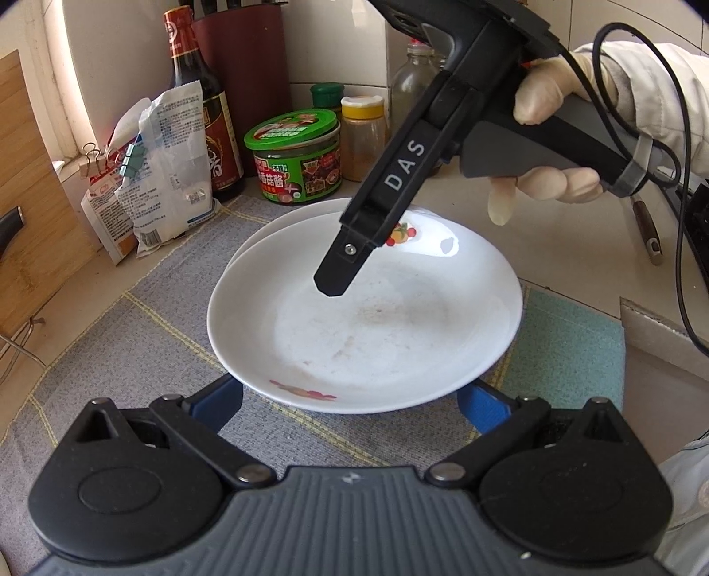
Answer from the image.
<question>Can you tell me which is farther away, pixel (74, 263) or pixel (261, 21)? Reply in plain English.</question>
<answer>Pixel (261, 21), it's more distant.</answer>
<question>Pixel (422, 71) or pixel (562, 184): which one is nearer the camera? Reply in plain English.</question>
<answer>Pixel (562, 184), I think.</answer>
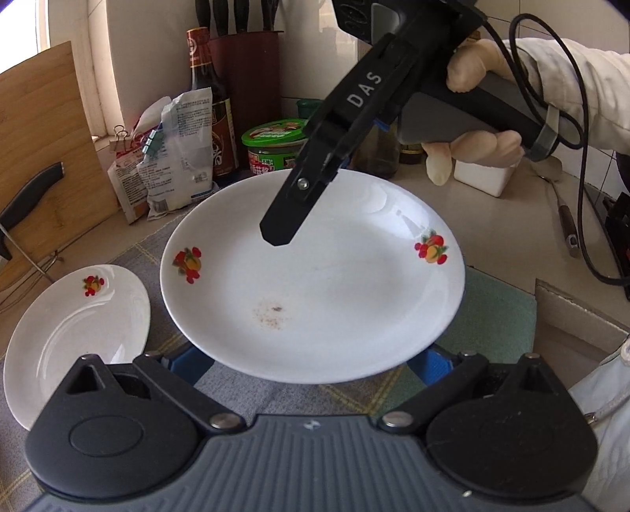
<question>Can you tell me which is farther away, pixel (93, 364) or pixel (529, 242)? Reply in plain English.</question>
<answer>Pixel (529, 242), it's more distant.</answer>
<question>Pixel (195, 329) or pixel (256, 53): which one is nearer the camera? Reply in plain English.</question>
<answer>Pixel (195, 329), I think.</answer>
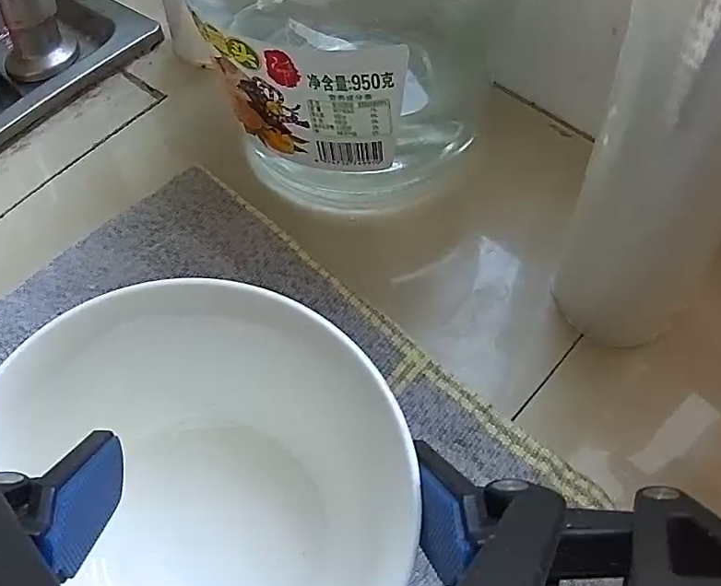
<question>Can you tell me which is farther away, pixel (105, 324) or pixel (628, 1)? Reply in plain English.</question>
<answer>Pixel (628, 1), it's more distant.</answer>
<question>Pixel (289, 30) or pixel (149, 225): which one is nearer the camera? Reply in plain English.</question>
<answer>Pixel (289, 30), I think.</answer>
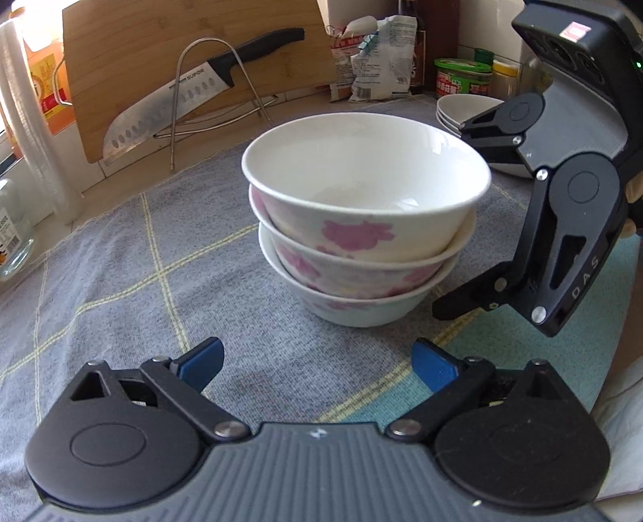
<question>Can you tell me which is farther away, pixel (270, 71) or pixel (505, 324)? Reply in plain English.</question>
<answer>Pixel (270, 71), it's more distant.</answer>
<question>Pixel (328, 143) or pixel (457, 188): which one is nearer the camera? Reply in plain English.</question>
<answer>Pixel (457, 188), I think.</answer>
